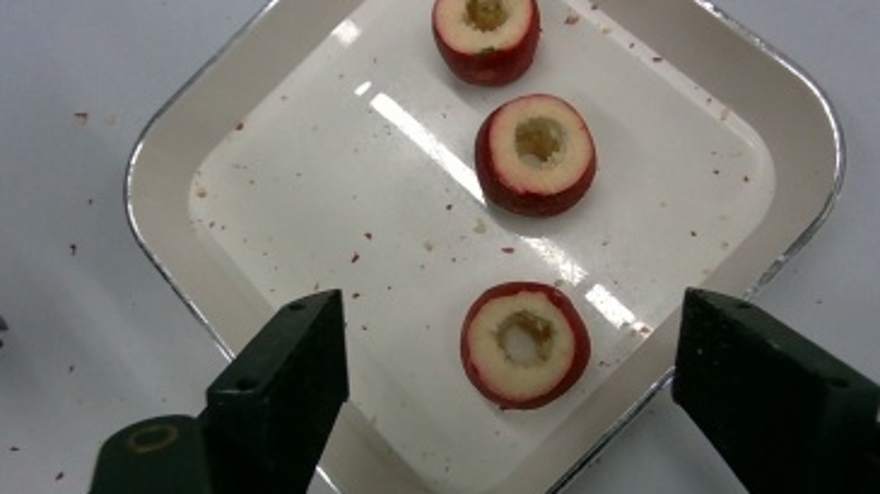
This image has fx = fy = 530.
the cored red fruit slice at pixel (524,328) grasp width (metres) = 0.030
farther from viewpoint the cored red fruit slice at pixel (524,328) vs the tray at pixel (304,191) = tray
